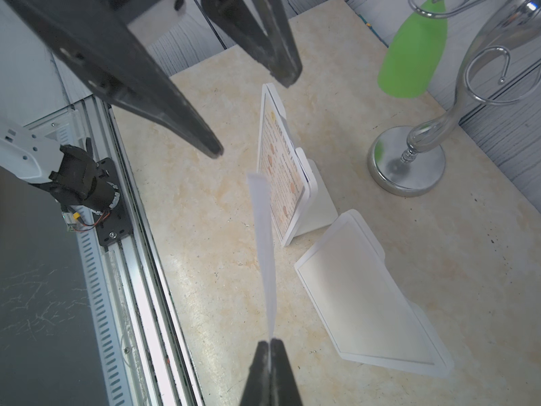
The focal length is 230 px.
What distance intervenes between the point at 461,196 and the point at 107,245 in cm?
73.1

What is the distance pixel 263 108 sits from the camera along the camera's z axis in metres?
0.339

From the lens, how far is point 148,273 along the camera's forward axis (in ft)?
1.498

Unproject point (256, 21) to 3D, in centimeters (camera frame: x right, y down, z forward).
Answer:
(-0.7, -9.1, 12.7)

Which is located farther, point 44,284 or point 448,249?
point 44,284

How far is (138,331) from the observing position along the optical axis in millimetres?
417

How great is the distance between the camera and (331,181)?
1.596ft

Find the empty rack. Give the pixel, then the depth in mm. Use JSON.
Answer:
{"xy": [366, 299], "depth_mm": 261}

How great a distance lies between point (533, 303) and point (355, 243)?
1.285ft

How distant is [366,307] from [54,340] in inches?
22.43

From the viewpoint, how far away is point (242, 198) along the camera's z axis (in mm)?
492

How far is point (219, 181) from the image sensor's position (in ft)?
1.676

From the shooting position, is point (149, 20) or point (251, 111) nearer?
point (149, 20)

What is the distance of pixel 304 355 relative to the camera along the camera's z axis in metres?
0.378

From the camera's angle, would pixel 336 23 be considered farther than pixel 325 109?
Yes

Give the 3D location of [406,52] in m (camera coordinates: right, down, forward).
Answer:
(0.200, -0.204, 0.342)

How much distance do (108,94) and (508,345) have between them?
0.594 meters

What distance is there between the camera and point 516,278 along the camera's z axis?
39.0 cm
